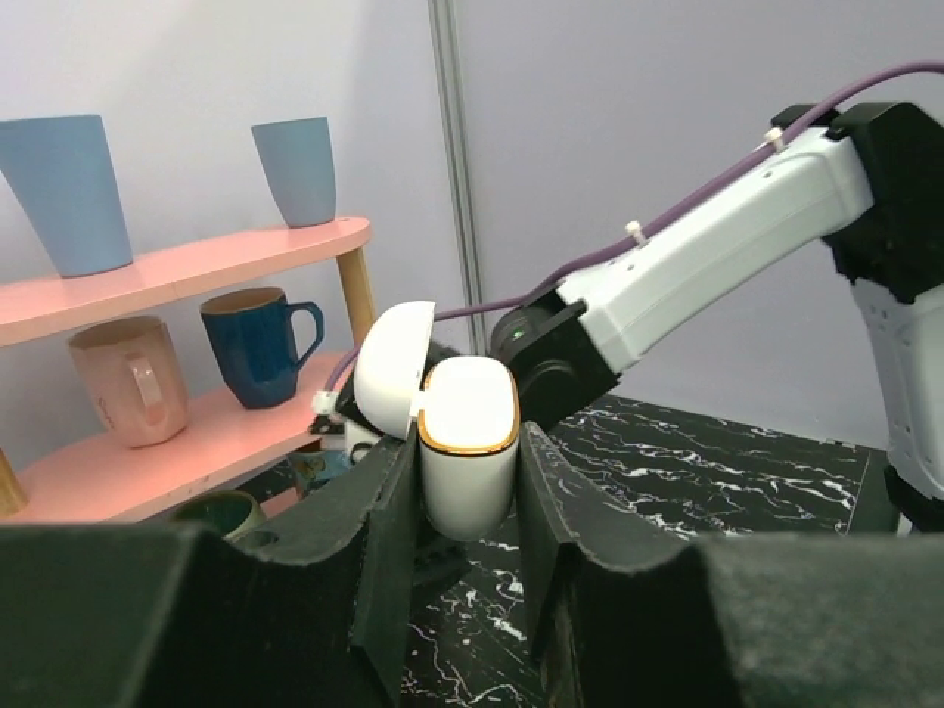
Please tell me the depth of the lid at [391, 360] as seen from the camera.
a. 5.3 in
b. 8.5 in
a.
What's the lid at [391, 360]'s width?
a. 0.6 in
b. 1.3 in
a.
